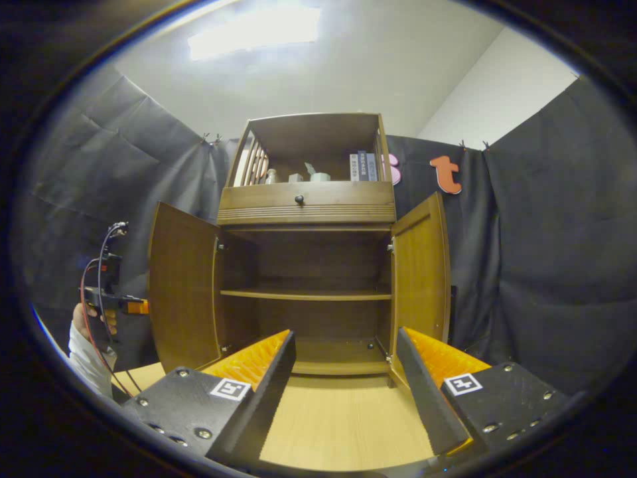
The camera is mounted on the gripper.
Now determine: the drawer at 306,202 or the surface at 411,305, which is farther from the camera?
the drawer at 306,202
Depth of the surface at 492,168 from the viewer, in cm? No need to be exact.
93 cm
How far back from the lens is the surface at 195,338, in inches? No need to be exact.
17 in
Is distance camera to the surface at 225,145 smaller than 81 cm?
no
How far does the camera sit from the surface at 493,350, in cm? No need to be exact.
69 cm
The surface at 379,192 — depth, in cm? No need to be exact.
59 cm
